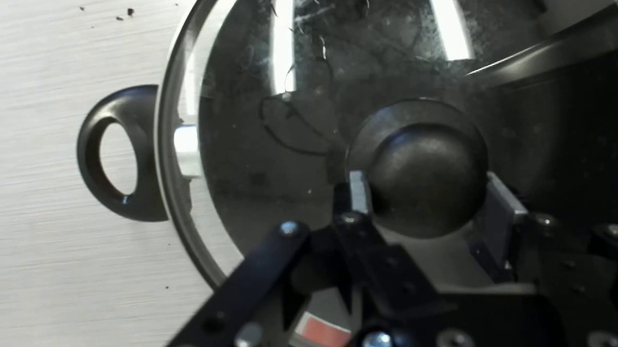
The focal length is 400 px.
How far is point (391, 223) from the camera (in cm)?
16.0
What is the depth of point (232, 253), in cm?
22.0
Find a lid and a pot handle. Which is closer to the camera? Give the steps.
Lid: pixel (424, 71), depth ~ 19.7 cm
Pot handle: pixel (126, 107), depth ~ 22.3 cm
Depths: 19.7 < 22.3
Closer: lid
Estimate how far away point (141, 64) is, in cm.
32.9
